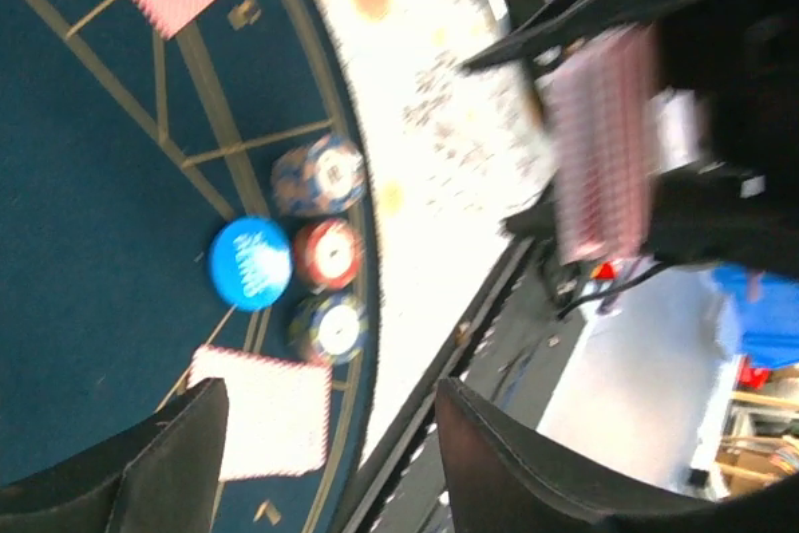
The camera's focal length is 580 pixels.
Could you tell me how far to the left or right the blue disc at 250,253 is from the fingers? [inches] A rough figure will do. Write numbers in words.
Answer:
two inches to the left
Distance of the blue disc at 250,253 from the lens? [inches] A rough figure will do. Write numbers in words.
Answer:
twelve inches
